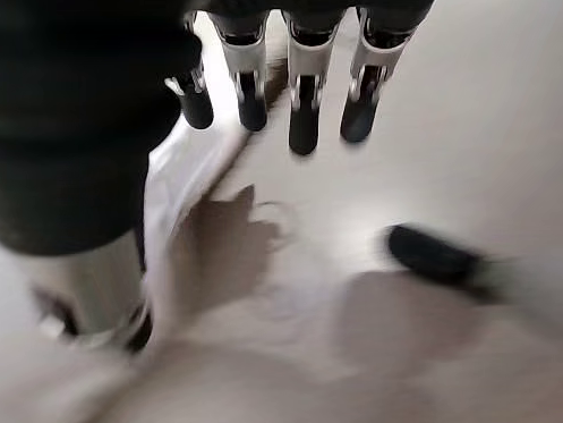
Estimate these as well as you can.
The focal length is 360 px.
Estimate the distance between the camera and the surface at (79, 193). In centimeters, please. Round it.
11
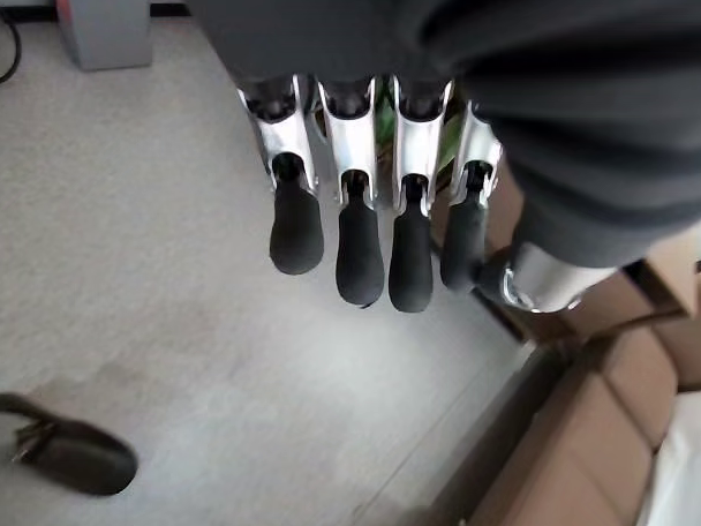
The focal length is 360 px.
Estimate the distance between the camera and the surface at (97, 60). In centimeters, please. Round it.
71
